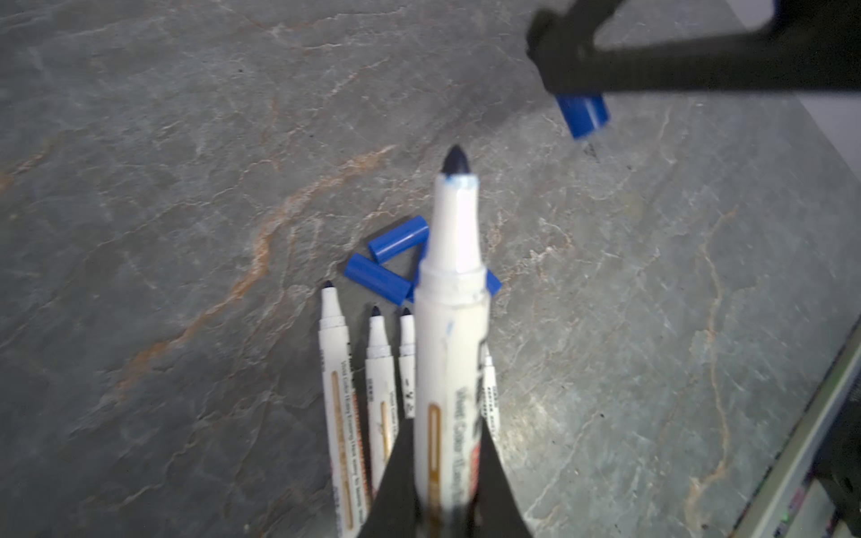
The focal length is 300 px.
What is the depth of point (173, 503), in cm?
12.3
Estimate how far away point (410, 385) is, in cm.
14.9
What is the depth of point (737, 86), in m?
0.073
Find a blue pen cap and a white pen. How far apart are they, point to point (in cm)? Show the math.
Blue pen cap: at (584, 110), depth ≈ 10.8 cm
White pen: at (452, 297), depth ≈ 5.0 cm
Offset across the image ≈ 7.6 cm
Depth offset = 10.8 - 5.0 = 5.8 cm
Distance = sqrt(offset across the image^2 + depth offset^2) = sqrt(7.6^2 + 5.8^2) = 9.6 cm
